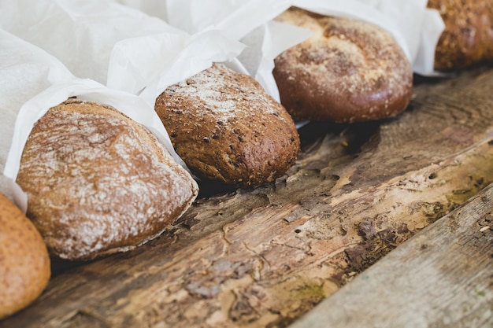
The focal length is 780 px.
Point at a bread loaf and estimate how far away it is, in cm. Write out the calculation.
Location: (98, 182)
Edges: (24, 149), (179, 215)
Apparent span = sqrt((179 - 24)**2 + (215 - 149)**2) = 168 px
True span ~ 12.5 cm
Depth = focal length * true span / apparent span = 780 * 12.5 / 168 = 58.0 cm
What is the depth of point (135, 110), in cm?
65.7
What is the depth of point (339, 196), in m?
0.66
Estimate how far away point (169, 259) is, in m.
0.58
